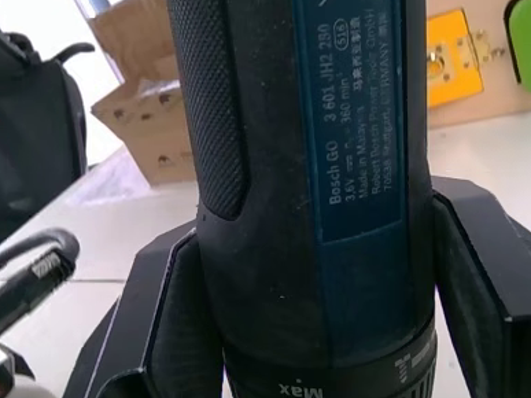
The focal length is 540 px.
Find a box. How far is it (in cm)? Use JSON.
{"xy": [143, 110], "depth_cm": 56.3}
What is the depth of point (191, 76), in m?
0.07
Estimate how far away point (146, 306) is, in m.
0.07
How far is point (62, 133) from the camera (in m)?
0.98
